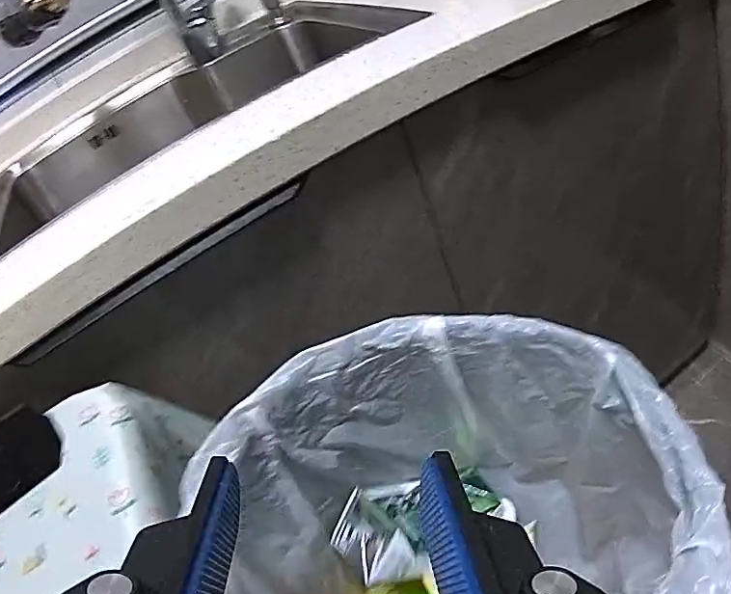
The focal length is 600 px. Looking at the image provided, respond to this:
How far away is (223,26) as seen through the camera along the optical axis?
0.875 m

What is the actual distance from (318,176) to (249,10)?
0.567 m

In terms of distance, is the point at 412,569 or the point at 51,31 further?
the point at 51,31

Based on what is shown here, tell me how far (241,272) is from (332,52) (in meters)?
0.434

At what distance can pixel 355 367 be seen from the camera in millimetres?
334

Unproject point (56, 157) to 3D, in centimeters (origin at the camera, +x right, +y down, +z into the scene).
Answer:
(-46.9, -21.9, 81.3)

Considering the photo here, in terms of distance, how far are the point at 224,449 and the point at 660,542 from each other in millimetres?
241

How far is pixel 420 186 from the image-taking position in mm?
559

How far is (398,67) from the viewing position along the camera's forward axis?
0.485m

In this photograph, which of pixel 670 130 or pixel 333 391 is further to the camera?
pixel 670 130

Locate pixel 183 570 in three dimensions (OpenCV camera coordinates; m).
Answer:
(-0.027, 0.041, 0.080)

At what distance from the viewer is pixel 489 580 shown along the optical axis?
0.081 metres

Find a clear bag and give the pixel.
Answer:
(642, 450)

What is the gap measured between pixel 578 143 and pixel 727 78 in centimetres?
31.1

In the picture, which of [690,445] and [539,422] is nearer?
[690,445]

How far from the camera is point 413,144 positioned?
0.532 m

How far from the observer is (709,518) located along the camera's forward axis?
0.636 feet

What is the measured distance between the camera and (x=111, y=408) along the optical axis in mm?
382
